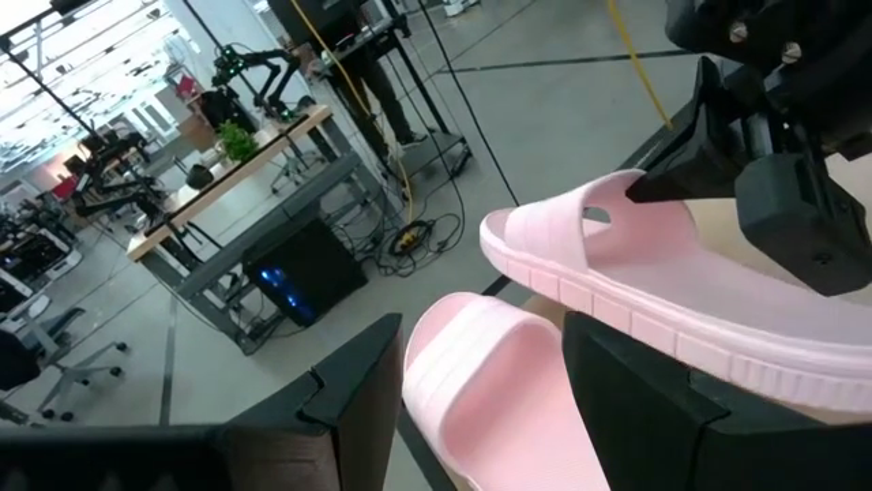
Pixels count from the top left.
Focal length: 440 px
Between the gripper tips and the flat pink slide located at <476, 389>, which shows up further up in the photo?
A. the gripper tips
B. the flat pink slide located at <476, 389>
A. the gripper tips
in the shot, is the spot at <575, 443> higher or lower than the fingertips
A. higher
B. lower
B. lower
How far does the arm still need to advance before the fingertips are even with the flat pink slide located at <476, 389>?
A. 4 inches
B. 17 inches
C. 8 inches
A. 4 inches
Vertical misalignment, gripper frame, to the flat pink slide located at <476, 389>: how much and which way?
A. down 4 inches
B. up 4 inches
A. down 4 inches
